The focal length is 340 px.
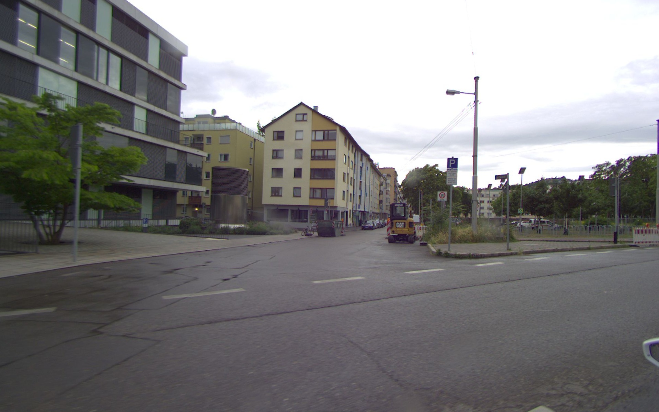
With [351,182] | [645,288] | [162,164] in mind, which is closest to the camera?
[645,288]

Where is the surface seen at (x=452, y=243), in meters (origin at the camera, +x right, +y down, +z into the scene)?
(5.78, 1.61, 16.19)

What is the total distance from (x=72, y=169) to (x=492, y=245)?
1632 centimetres

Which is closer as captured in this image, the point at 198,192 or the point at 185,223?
the point at 185,223

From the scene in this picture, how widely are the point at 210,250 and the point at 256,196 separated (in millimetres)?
49201

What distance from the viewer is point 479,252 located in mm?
12931

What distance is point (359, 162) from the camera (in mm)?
65645

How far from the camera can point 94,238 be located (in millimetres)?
14483

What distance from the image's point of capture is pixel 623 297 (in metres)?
6.24

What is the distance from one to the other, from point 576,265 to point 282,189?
43.8 m

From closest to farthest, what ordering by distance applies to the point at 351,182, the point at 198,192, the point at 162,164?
1. the point at 162,164
2. the point at 198,192
3. the point at 351,182

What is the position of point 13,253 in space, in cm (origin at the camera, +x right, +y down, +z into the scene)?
(-899, 121, 954)

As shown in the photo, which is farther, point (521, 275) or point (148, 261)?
point (148, 261)

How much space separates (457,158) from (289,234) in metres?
15.3

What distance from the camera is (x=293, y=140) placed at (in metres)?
50.8

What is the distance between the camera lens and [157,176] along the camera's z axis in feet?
102

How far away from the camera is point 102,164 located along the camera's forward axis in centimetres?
1464

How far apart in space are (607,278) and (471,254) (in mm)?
4983

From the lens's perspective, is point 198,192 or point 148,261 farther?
point 198,192

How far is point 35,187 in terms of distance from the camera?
39.9 feet

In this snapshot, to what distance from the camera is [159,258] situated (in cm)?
1026

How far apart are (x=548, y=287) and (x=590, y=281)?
5.03 ft

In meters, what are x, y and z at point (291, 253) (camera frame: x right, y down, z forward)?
(-1.53, 1.61, 12.68)
